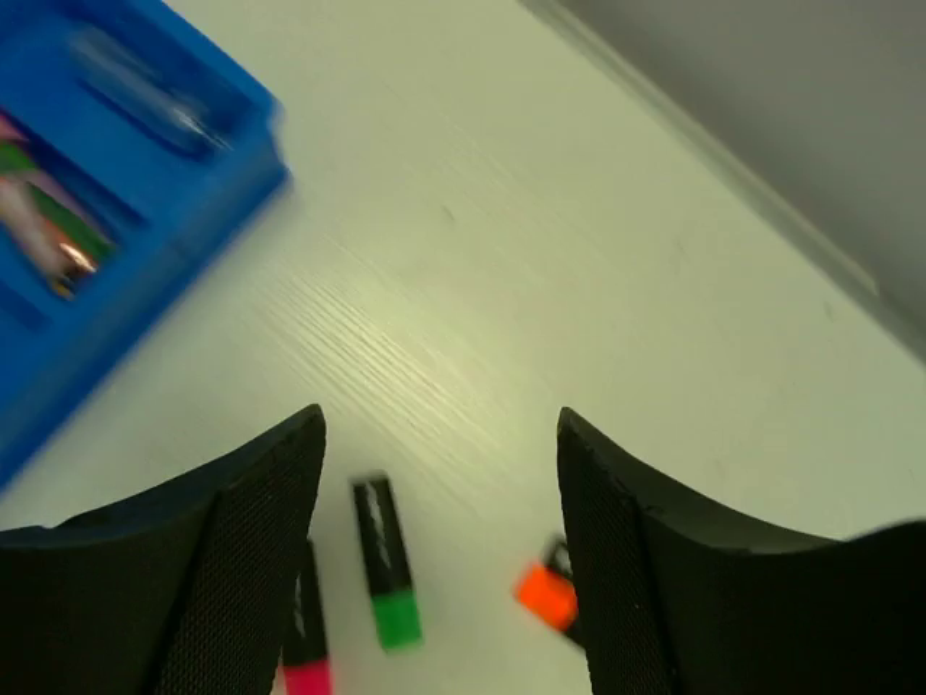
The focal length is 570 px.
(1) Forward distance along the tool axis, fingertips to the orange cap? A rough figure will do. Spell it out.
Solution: One inch
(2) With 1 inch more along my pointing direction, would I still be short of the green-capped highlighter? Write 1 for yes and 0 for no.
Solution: 1
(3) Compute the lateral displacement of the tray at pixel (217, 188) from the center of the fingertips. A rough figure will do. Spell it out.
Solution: Five inches left
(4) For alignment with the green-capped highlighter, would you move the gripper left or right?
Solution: Left
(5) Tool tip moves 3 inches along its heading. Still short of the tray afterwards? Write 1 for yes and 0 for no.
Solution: 1
